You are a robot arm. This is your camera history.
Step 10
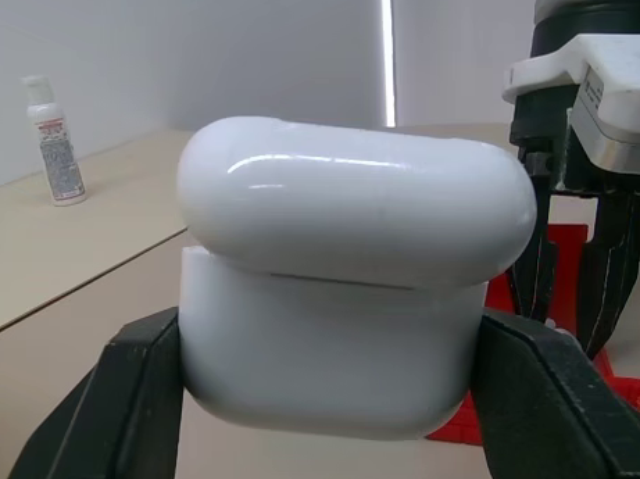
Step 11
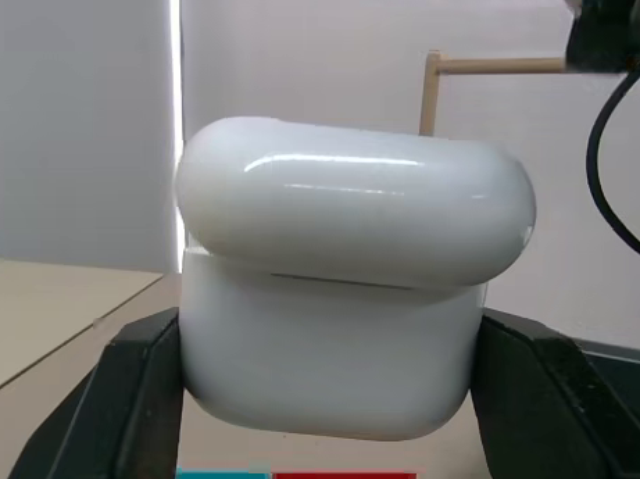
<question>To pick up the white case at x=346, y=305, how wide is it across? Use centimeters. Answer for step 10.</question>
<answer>4.8 cm</answer>
